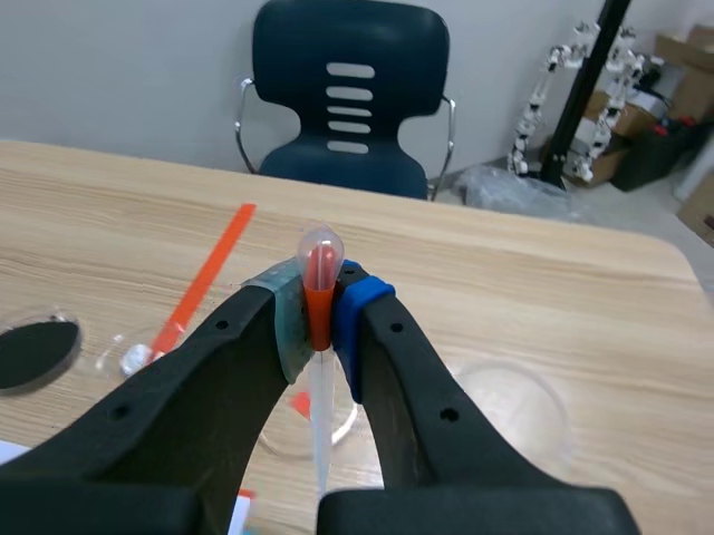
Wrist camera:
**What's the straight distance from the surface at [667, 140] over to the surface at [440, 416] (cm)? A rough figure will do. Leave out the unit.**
205

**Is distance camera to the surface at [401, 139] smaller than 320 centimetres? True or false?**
true

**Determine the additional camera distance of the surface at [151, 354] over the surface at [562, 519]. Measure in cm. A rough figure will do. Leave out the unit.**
33

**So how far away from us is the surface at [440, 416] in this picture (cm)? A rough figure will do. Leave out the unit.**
7

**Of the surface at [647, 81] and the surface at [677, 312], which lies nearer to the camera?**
surface at [677, 312]

